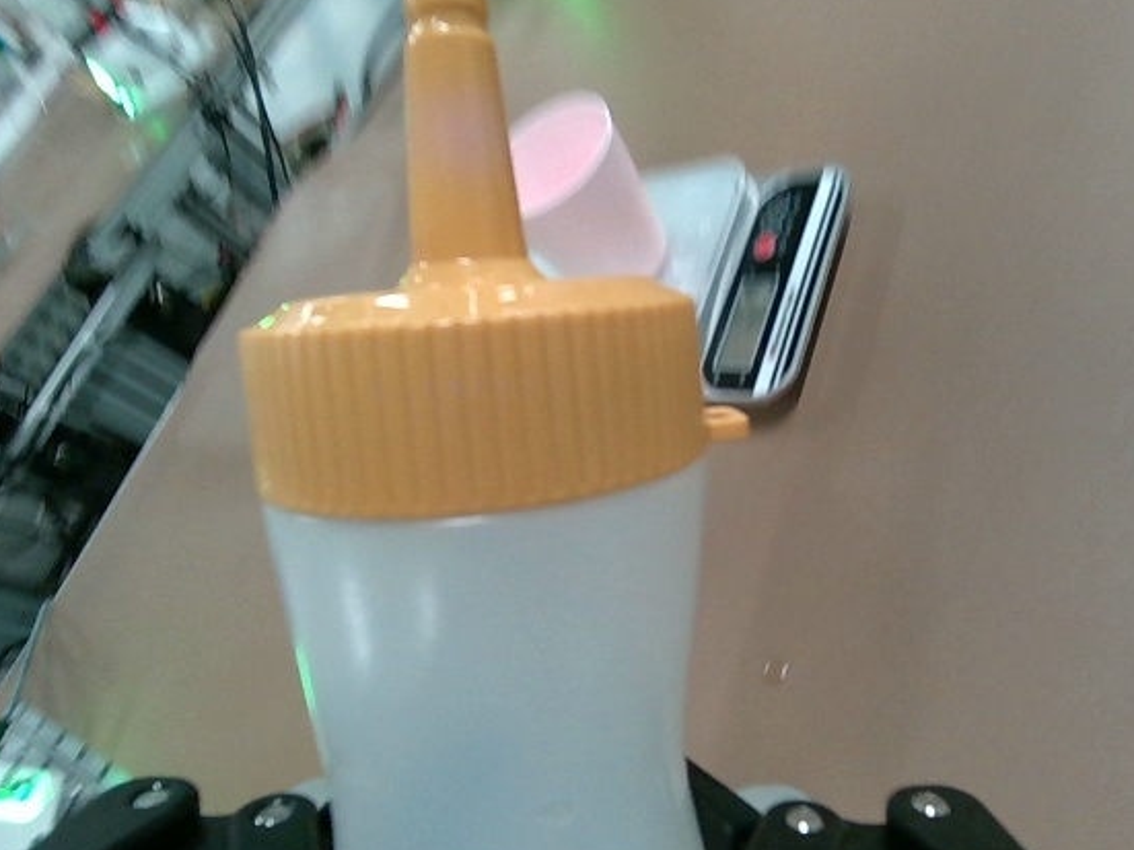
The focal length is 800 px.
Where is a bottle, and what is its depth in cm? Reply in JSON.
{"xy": [482, 435], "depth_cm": 8.0}
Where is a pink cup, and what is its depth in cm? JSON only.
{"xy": [587, 215], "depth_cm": 38.0}
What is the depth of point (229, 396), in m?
0.708
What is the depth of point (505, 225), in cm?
9.3
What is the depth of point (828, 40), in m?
0.523
